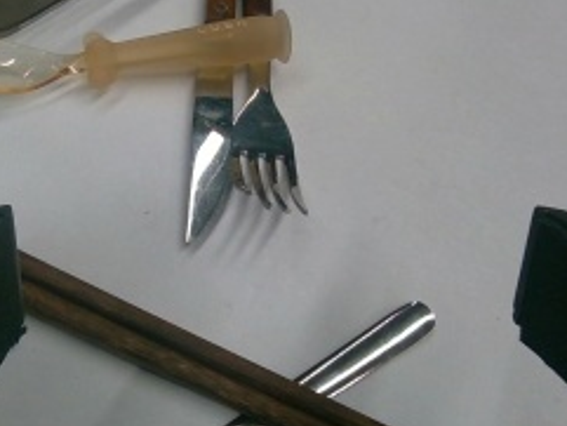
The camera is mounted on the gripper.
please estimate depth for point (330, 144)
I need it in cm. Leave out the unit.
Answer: 19.6
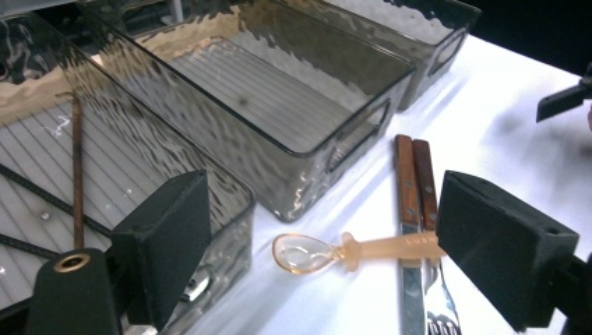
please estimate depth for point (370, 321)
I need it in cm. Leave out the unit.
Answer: 18.9
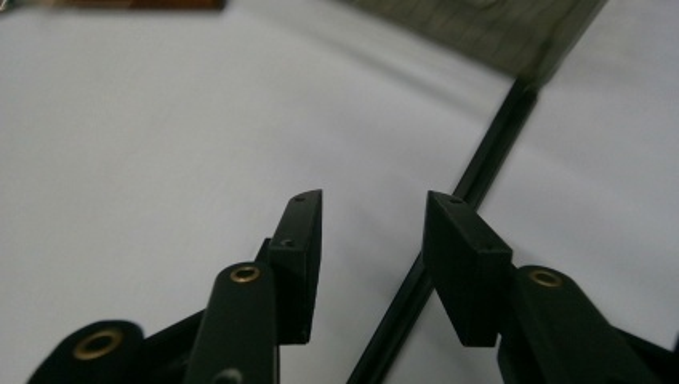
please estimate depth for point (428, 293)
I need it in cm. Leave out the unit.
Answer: 13.7
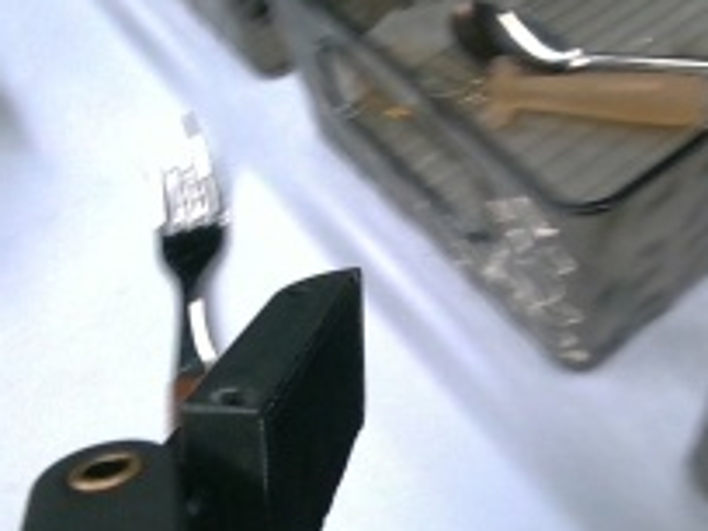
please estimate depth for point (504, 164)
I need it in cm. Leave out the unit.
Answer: 17.0
